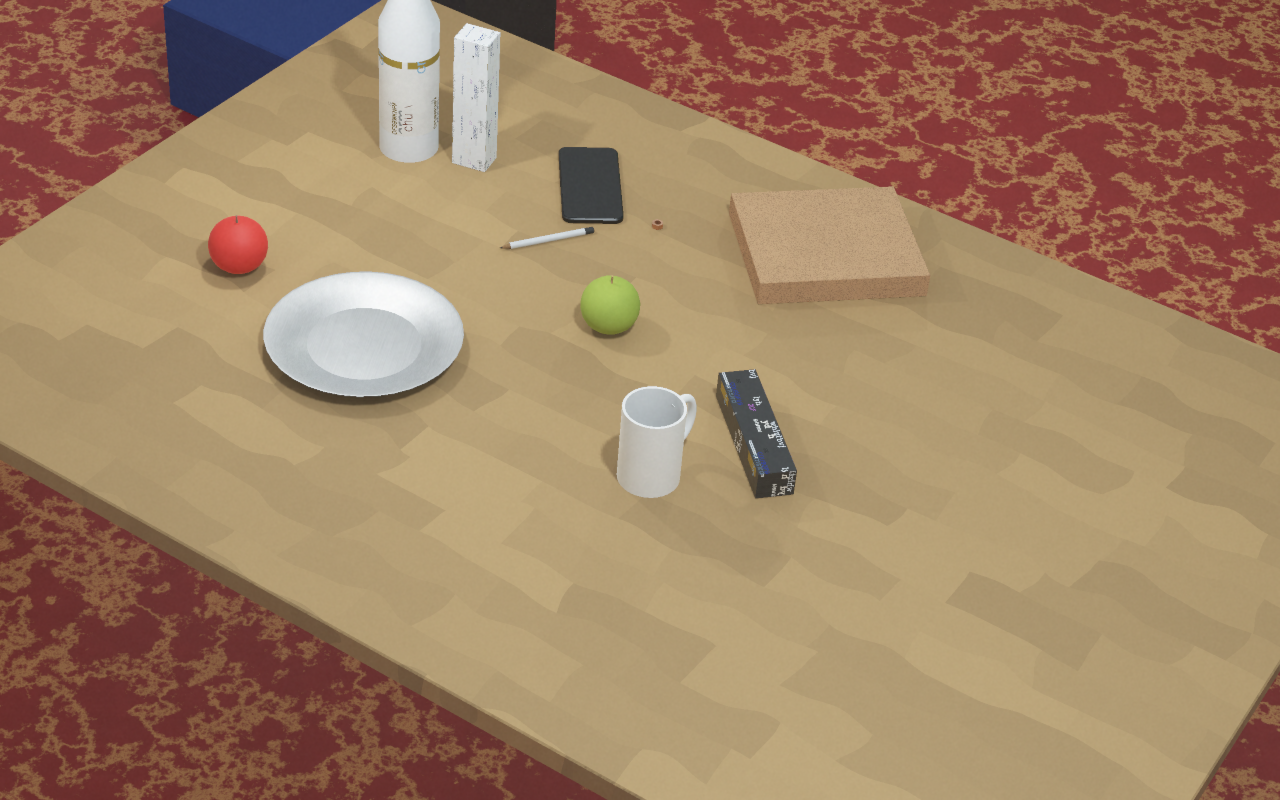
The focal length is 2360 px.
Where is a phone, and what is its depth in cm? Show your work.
Location: (590, 185)
Endpoints: (560, 187), (620, 183)
Size in pixels = √((620 − 560)² + (187 − 183)²) = 60 px
True size ≈ 7.7 cm
Distance = focal length × true size ÷ size in pixels = 2360 × 7.7 ÷ 60 = 302.9 cm
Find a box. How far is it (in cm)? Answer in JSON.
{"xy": [475, 97], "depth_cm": 294.2}
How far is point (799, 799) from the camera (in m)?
2.252
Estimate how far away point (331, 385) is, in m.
2.648
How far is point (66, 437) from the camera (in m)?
2.575
